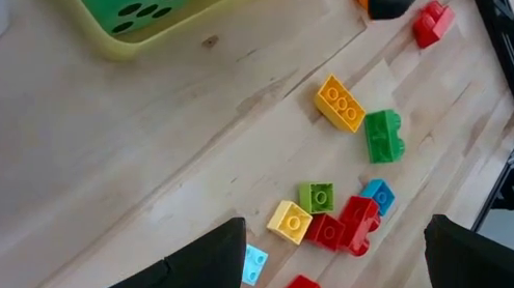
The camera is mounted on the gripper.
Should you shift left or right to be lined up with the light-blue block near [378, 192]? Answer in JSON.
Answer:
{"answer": "right"}
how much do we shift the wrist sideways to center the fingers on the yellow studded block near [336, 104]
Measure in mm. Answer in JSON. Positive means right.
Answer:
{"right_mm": 25}
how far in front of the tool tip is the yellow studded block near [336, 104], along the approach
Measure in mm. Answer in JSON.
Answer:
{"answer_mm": 272}
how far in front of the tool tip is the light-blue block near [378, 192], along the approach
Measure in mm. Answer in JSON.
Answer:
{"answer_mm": 278}
